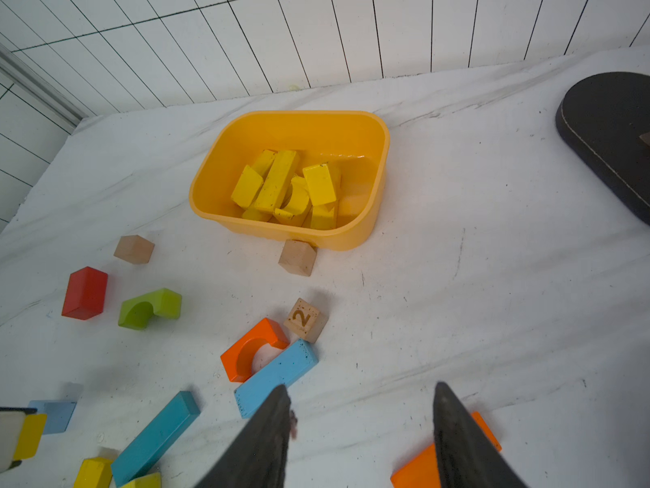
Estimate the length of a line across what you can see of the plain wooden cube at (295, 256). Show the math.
Real size ≈ 3.9 cm
Opposite edges: (281, 253), (314, 262)
Size in pixels = √((314 − 281)² + (262 − 253)²) = 34 px
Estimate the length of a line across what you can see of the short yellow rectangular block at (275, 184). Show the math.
Real size ≈ 9.4 cm
Opposite edges: (263, 212), (292, 150)
Size in pixels = √((292 − 263)² + (212 − 150)²) = 68 px
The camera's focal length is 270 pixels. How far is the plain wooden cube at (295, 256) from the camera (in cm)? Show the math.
Distance = focal length × real size / size in pixels = 270 × 3.9 / 34 = 31.0 cm
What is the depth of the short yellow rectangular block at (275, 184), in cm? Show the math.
Distance = focal length × real size / size in pixels = 270 × 9.4 / 68 = 37.3 cm
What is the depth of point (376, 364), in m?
0.276
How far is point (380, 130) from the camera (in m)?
0.327
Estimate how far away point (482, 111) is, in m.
0.382
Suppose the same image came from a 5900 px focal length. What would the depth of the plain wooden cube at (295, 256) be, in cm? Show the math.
Distance = focal length × real size / size in pixels = 5900 × 3.9 / 34 = 676.8 cm
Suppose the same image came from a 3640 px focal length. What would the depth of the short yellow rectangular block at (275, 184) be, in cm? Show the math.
Distance = focal length × real size / size in pixels = 3640 × 9.4 / 68 = 503.2 cm
